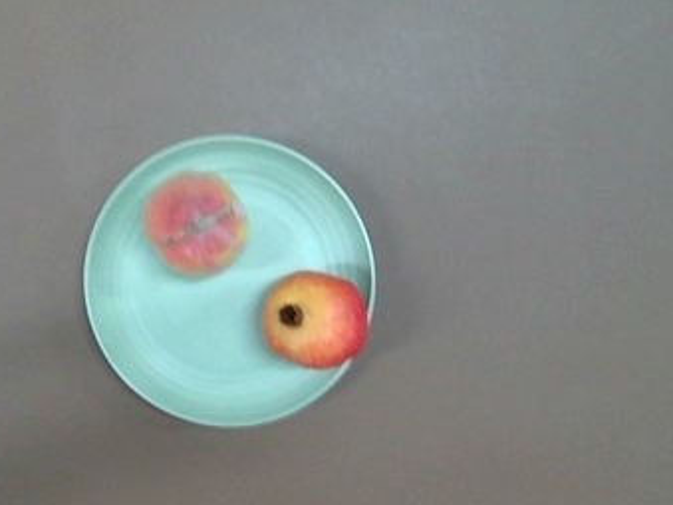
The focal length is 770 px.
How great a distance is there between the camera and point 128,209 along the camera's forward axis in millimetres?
587

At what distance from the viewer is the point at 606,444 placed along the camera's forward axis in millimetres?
649

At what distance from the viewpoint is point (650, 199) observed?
0.635m

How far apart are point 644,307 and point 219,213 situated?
1.131 feet

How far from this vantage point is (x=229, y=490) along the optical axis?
0.621m

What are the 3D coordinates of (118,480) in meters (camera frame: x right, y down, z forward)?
(-0.182, 0.190, 0.611)

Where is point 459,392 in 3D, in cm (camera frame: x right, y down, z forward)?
(9.9, 11.5, 63.4)

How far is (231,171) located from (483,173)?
7.65 inches

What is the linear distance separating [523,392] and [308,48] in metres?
0.320

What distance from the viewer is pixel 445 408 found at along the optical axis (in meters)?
0.634

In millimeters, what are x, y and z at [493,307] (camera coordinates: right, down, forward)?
(123, 45, 631)

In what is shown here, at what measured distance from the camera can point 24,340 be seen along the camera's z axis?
1.951ft

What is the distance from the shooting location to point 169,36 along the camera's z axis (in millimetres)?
589

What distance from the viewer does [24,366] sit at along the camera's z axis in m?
0.596

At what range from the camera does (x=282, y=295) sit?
0.561 metres

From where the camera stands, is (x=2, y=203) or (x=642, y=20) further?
(x=642, y=20)

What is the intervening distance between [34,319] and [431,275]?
32.0cm

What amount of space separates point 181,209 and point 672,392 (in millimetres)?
420

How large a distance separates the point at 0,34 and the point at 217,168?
19.3 cm
